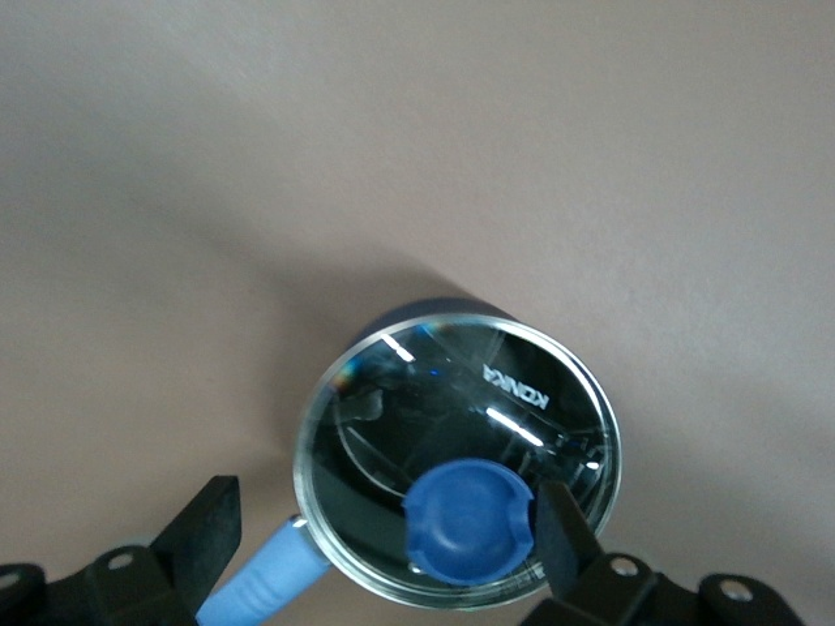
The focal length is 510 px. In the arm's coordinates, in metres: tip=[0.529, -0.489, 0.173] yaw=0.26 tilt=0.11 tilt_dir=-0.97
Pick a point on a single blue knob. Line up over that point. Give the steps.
Single blue knob: at (470, 519)
Spot straight below the gripper: (394, 393)
Offset right in the picture ≈ 0.033 m
Offset up in the picture ≈ -0.036 m
Picture right, in the arm's axes = (cos(yaw), sin(yaw)) = (cos(0.26), sin(0.26)) = (0.966, 0.257)
Picture up, in the arm's axes = (-sin(yaw), cos(yaw)) = (-0.257, 0.966)
Move = offset right × picture right + offset up × picture up = 0.033 × (0.966, 0.257) + (-0.036) × (-0.257, 0.966) = (0.041, -0.026) m
Goal = tip + move = (0.529, -0.489) + (0.041, -0.026) = (0.570, -0.515) m
Distance to move = √(0.041² + (-0.026)²) = 0.049 m
Lined up already (within 0.02 m)? 0.049 ≥ 0.02, so no
